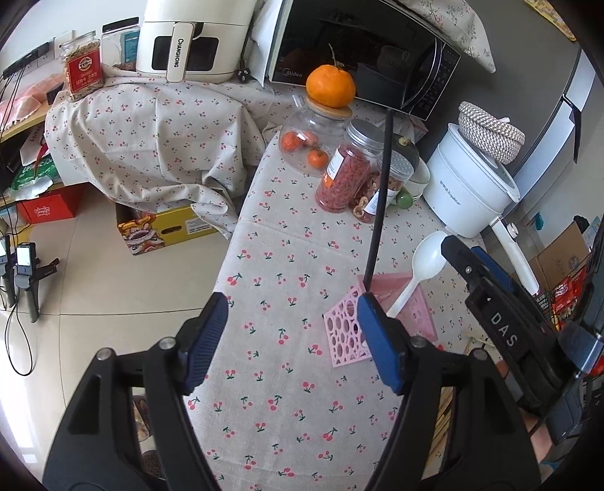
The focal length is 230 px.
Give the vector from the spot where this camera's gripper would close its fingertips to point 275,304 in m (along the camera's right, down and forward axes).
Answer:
(-0.020, 0.044, 0.134)

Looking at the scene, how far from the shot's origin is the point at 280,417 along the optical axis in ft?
0.618

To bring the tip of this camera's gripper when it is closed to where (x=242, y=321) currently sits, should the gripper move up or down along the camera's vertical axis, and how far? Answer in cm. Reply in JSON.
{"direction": "down", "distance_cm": 5.9}

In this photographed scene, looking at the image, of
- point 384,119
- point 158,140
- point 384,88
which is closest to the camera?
point 158,140

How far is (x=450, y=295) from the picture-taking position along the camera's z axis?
34.0 centimetres

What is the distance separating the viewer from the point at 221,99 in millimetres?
377

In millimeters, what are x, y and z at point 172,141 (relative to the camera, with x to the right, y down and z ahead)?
(-242, -196, 399)

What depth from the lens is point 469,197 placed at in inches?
14.22

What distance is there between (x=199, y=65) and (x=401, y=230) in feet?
1.656

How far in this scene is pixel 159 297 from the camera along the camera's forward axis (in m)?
0.513

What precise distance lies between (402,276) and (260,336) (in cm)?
16.2

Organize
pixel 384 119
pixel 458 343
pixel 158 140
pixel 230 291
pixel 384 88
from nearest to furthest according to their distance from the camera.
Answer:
pixel 230 291 < pixel 458 343 < pixel 158 140 < pixel 384 88 < pixel 384 119

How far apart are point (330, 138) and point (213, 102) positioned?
235 millimetres

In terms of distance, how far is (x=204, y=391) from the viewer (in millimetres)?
185

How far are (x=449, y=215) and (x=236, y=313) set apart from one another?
0.455 meters

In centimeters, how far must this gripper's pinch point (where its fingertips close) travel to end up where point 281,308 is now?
14.3

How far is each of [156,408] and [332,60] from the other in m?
0.510

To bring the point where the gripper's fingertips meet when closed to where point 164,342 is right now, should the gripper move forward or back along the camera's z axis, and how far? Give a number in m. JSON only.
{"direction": "back", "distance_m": 0.059}

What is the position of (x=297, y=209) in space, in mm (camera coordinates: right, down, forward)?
(8, -43, 357)

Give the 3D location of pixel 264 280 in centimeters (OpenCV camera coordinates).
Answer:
(-3.3, 5.2, 27.8)

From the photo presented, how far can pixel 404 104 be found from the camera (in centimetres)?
46.0

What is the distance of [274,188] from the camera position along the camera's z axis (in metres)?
0.371

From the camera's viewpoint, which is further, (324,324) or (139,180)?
(139,180)

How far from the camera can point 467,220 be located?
1.289 ft

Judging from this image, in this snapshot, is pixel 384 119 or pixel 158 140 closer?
pixel 158 140

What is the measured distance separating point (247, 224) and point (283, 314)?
0.132m

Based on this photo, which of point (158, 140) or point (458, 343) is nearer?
point (458, 343)
